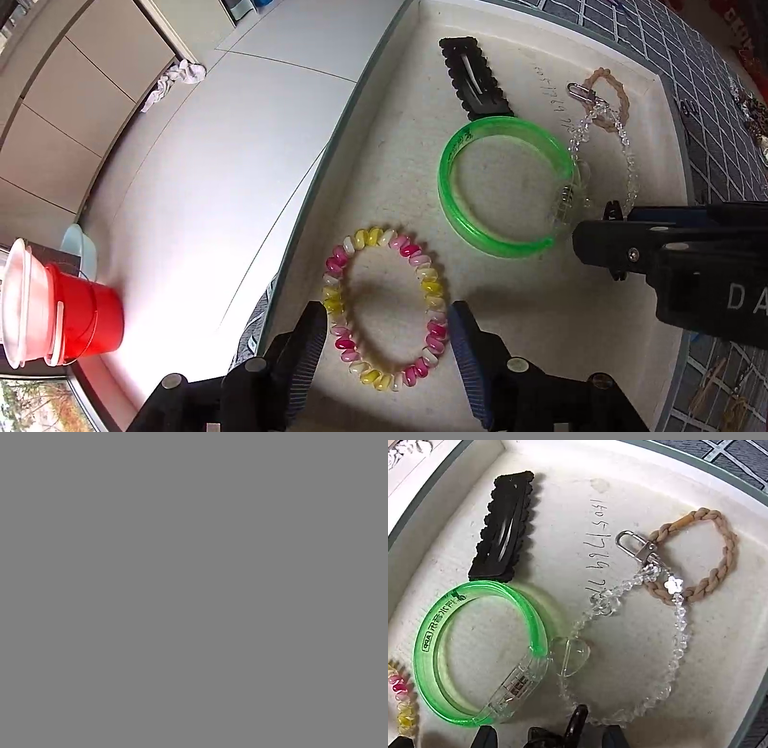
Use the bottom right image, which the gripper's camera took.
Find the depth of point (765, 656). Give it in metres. 0.10 m.
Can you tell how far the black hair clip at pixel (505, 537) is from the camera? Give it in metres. Looks like 0.16 m.
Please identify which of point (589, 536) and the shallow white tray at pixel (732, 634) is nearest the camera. The shallow white tray at pixel (732, 634) is nearer.
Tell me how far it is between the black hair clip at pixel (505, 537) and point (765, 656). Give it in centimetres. Approximately 15 cm.
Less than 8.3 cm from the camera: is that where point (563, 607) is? No.
